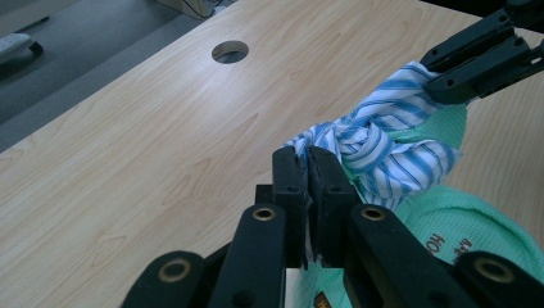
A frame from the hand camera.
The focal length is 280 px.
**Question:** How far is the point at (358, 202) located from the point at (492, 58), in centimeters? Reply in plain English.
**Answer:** Around 10 centimeters, point to point.

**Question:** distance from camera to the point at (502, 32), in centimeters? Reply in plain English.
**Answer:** 12 centimeters.

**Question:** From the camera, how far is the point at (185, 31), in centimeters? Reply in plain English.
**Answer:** About 133 centimeters from the camera.

